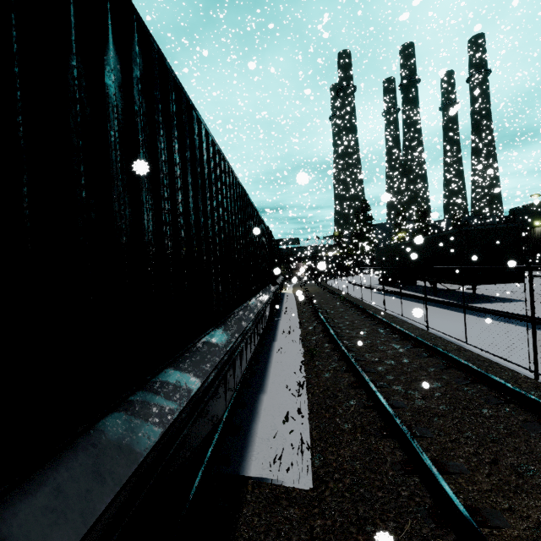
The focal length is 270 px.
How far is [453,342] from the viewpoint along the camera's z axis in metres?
7.66

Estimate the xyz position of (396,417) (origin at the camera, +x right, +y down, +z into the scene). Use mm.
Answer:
(1689, 1960, 3615)

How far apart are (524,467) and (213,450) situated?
3430 millimetres

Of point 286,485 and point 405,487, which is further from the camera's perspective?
point 286,485

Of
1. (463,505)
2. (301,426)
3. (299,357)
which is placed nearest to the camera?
(463,505)

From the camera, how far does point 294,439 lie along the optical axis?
3723 millimetres

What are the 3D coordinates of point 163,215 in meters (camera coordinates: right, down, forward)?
(-0.79, -0.40, 2.01)

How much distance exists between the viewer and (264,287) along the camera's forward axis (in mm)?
8672

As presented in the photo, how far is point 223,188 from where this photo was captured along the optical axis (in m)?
3.96

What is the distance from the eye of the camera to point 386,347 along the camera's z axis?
23.8 ft

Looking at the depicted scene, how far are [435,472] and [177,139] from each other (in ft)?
13.2

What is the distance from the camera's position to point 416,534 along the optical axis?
2.26m

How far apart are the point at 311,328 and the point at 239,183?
654cm

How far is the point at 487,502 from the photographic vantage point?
2525 mm

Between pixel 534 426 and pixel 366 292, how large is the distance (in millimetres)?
22821

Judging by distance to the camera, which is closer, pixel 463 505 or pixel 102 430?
pixel 102 430

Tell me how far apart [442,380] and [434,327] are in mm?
5225

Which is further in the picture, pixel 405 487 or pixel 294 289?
pixel 294 289

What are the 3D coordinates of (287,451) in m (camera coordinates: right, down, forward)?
(0.22, 2.32, 3.46)

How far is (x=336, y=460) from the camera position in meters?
3.29

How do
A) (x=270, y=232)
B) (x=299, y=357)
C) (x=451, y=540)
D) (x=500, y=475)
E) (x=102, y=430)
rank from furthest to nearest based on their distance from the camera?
(x=270, y=232), (x=299, y=357), (x=500, y=475), (x=451, y=540), (x=102, y=430)

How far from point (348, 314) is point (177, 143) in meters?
11.3

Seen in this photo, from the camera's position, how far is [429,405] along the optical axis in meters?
4.27
